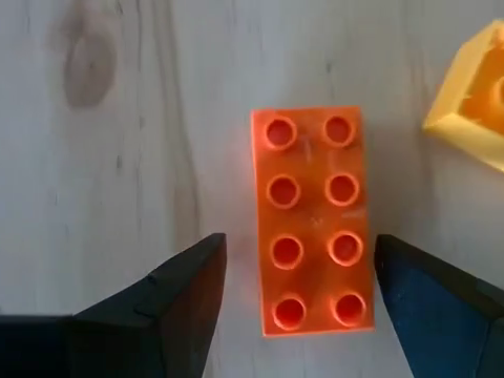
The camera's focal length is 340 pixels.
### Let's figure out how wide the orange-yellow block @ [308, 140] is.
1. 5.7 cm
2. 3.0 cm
2

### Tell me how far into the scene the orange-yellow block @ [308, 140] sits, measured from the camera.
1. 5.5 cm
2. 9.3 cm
2

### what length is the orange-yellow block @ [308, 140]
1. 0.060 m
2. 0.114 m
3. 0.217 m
1

